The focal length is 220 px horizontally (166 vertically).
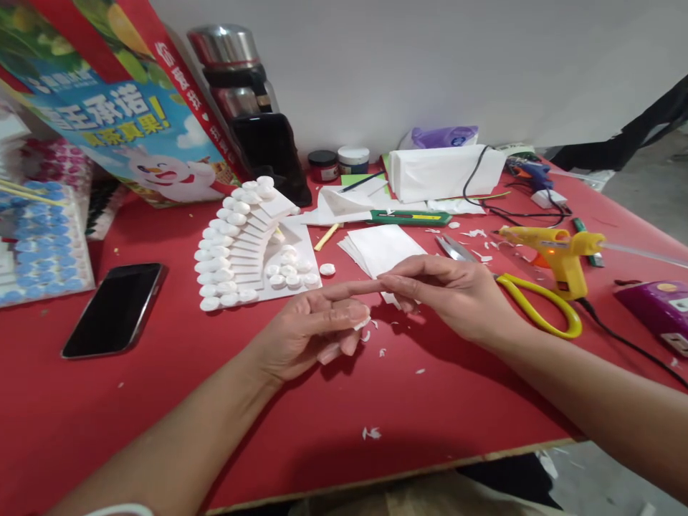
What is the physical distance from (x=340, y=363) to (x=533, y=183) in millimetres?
503

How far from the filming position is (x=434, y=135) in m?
0.382

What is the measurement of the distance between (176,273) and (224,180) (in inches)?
8.17

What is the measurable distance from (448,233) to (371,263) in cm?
14.6

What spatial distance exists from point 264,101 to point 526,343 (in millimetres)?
443

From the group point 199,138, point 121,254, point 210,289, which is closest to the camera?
point 210,289

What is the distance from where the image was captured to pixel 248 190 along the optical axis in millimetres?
284

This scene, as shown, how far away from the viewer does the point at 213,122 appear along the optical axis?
30.9 centimetres

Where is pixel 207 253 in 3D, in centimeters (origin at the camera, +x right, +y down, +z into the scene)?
(-16.9, -0.8, 27.6)

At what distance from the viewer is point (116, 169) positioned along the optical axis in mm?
306

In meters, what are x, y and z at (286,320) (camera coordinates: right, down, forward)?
(-0.044, 0.063, 0.170)

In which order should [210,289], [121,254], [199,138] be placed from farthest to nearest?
[121,254], [199,138], [210,289]

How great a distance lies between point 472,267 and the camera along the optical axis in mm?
183

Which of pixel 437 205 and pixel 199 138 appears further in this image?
pixel 437 205

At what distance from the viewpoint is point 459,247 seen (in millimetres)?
321

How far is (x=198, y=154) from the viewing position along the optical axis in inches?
12.22

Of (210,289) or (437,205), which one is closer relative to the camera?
(210,289)

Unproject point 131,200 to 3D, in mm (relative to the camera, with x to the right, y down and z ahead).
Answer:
(-407, -147, 431)

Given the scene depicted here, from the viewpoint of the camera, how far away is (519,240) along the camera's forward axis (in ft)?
0.923

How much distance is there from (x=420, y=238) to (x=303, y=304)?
0.740 ft

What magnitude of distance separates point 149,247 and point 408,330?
410 millimetres

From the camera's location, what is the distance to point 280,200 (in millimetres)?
287
